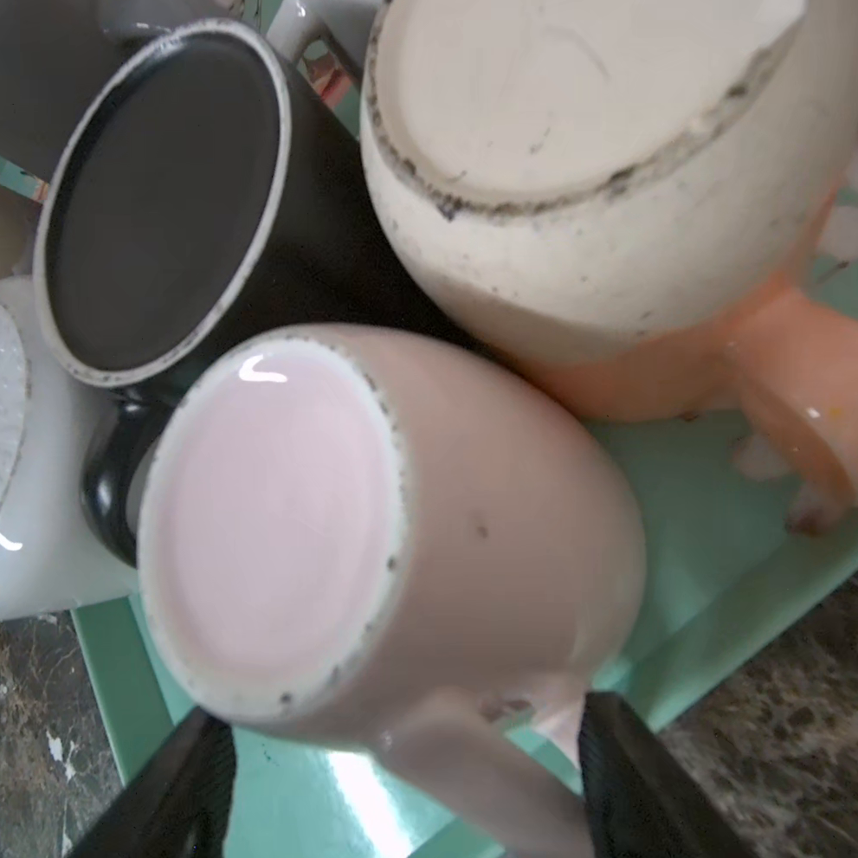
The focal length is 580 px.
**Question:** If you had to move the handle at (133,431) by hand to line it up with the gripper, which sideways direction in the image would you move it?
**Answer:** right

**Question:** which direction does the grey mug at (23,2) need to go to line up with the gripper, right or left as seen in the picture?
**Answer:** right

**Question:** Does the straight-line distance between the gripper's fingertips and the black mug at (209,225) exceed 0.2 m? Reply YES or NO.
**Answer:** NO

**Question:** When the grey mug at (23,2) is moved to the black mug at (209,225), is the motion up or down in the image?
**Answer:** down

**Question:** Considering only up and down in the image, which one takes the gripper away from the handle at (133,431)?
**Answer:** down

